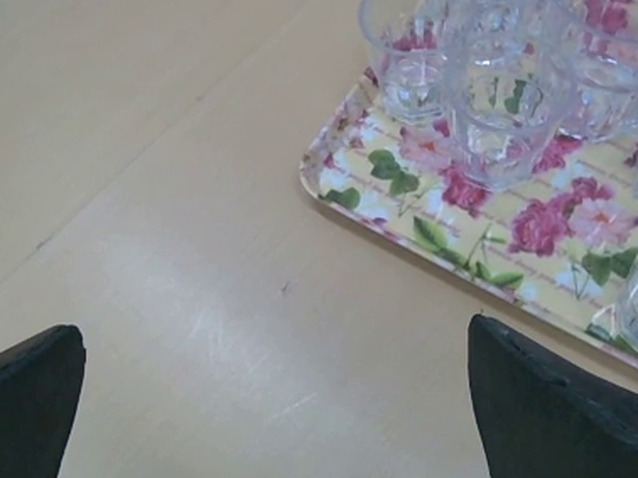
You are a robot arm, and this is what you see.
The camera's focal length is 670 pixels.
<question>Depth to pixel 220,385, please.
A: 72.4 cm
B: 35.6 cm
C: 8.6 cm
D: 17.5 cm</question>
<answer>B: 35.6 cm</answer>
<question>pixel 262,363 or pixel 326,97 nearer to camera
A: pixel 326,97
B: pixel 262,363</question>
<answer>B: pixel 262,363</answer>
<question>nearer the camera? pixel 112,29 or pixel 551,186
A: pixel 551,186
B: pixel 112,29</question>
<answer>A: pixel 551,186</answer>
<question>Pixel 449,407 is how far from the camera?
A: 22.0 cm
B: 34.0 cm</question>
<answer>B: 34.0 cm</answer>
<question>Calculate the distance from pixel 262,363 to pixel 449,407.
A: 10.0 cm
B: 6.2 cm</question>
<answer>A: 10.0 cm</answer>
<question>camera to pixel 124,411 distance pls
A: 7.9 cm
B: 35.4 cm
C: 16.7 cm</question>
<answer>B: 35.4 cm</answer>
